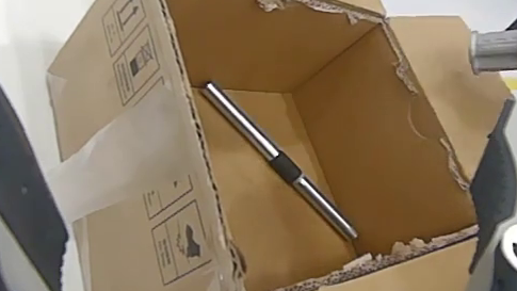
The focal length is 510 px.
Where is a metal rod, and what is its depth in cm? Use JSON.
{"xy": [286, 168], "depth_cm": 52.3}
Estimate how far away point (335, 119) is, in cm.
56.8
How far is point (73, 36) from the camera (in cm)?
39.9
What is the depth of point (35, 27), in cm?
45.2
